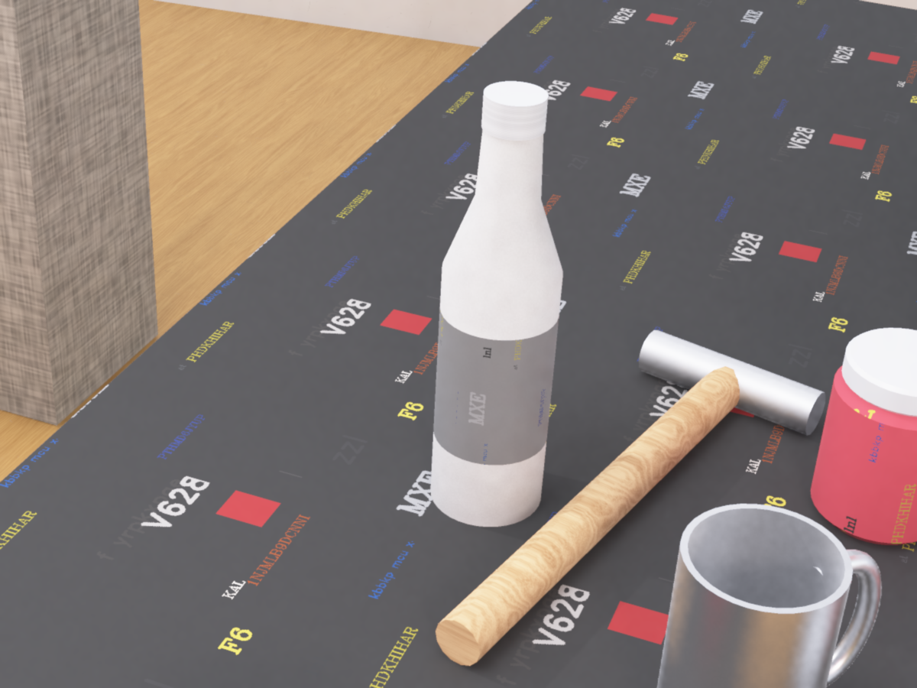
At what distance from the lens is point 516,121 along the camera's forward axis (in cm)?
70.8

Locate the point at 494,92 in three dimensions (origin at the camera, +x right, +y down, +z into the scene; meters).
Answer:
(0.017, -0.117, 0.717)

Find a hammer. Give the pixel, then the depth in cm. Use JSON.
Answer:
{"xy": [626, 482], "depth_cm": 81.1}

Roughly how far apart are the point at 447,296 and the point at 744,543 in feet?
0.637

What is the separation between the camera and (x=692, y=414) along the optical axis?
34.19 inches

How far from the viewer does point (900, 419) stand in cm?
77.2

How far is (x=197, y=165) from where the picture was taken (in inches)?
103.27

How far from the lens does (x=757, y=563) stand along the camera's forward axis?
0.666 m

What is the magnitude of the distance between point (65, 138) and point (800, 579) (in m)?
1.349

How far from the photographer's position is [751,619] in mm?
598

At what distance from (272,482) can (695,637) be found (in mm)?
294

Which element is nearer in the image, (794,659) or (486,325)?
(794,659)

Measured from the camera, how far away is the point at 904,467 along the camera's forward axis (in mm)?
782

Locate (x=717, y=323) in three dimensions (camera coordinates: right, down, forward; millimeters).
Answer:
(169, -13, 1005)

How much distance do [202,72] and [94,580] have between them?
7.655 feet

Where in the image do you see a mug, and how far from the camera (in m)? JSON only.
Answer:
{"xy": [765, 576], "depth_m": 0.668}

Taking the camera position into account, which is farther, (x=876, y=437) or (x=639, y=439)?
(x=639, y=439)

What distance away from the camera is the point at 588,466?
862 mm

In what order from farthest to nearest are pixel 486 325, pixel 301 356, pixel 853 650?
pixel 301 356
pixel 486 325
pixel 853 650
